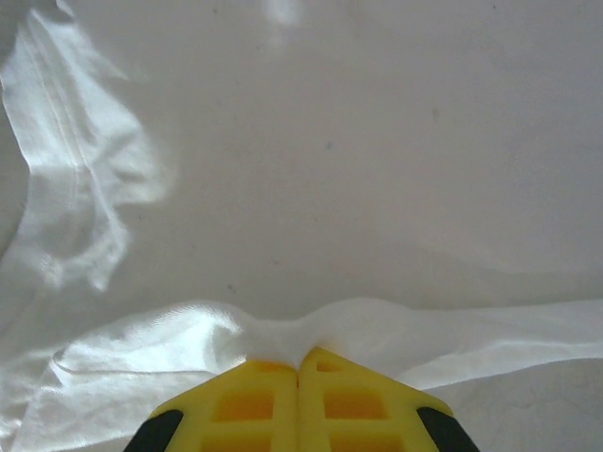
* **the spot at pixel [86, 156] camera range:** 204 millimetres
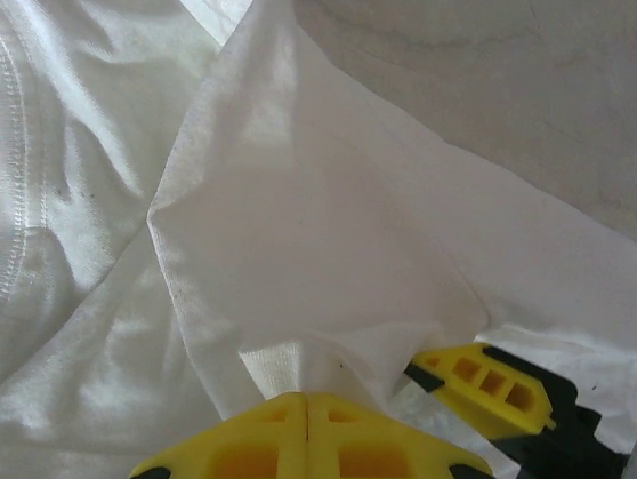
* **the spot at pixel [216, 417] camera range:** 193 millimetres
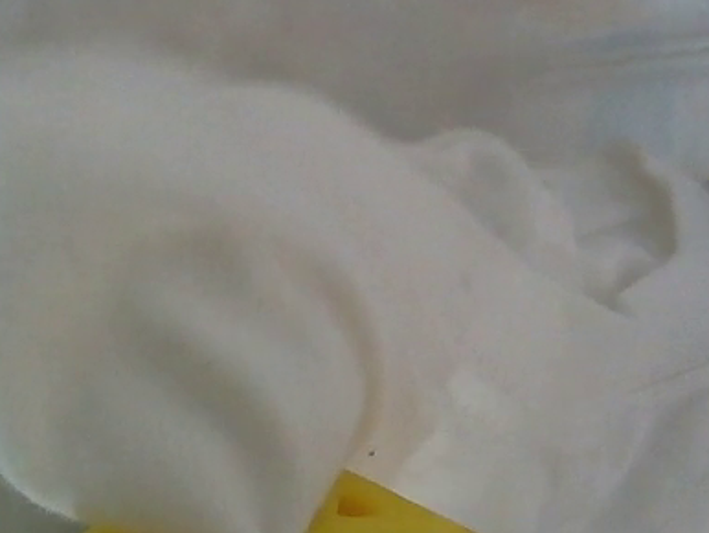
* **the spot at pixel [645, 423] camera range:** 179 millimetres
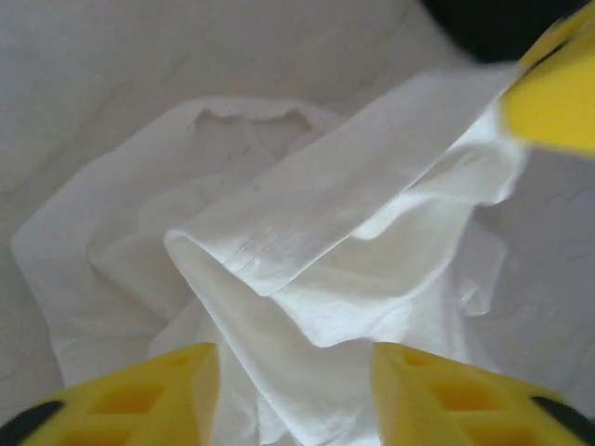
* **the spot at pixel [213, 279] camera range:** 175 millimetres
